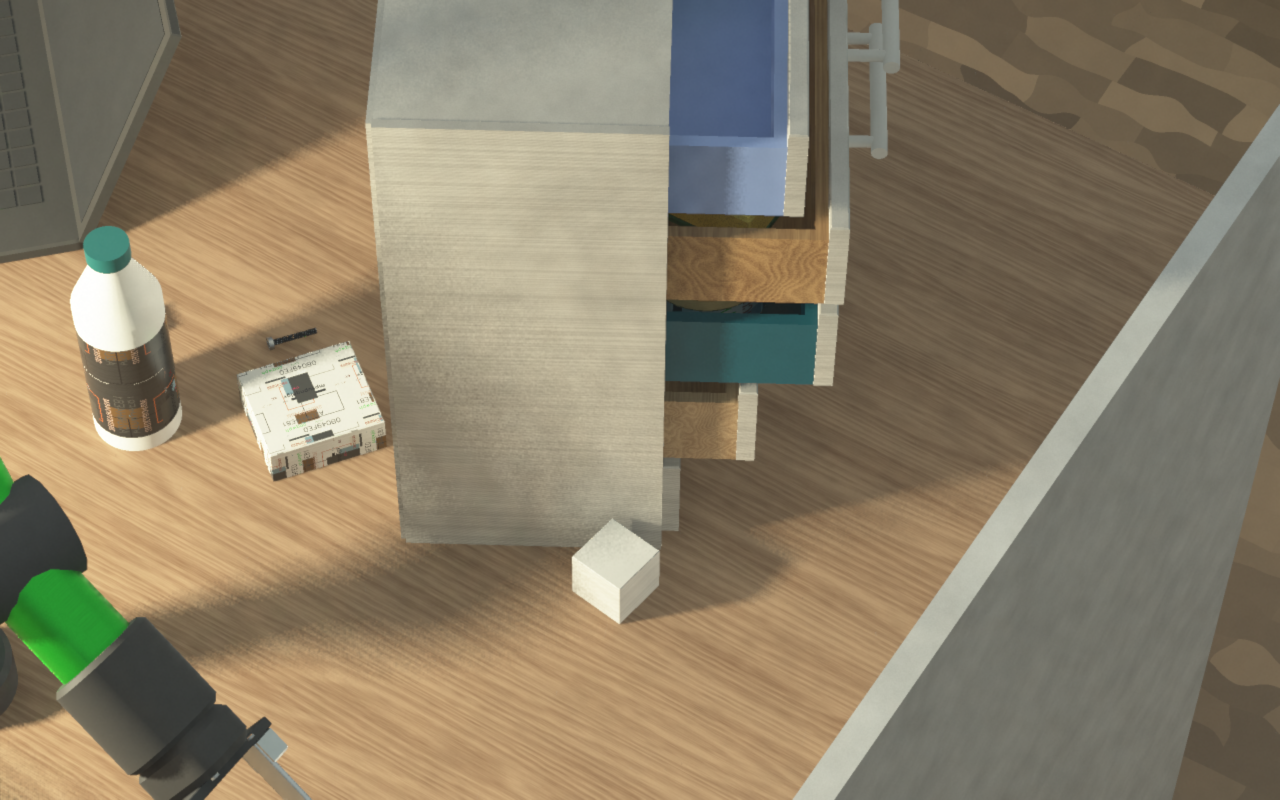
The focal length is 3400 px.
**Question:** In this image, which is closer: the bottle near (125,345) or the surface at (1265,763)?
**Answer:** The bottle near (125,345)

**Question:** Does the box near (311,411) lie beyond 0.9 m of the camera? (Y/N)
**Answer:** Y

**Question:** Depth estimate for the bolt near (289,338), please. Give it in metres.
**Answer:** 2.39 m

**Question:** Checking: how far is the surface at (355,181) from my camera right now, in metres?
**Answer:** 2.49 m

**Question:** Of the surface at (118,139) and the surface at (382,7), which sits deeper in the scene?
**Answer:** The surface at (118,139)

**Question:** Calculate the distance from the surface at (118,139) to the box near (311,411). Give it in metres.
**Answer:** 0.24 m

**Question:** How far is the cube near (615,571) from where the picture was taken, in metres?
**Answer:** 2.23 m

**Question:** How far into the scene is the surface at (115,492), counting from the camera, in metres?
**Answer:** 2.32 m

